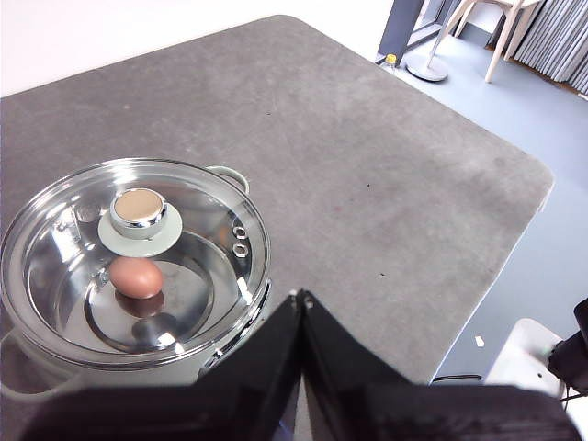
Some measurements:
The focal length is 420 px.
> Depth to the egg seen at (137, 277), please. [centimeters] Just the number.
45.0
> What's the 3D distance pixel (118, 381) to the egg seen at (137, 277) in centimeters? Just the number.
13.0
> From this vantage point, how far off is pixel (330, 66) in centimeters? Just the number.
97.3
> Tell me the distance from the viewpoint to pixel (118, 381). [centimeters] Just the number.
34.5
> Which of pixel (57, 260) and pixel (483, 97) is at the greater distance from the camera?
pixel (483, 97)
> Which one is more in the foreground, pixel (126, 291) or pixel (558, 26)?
pixel (126, 291)
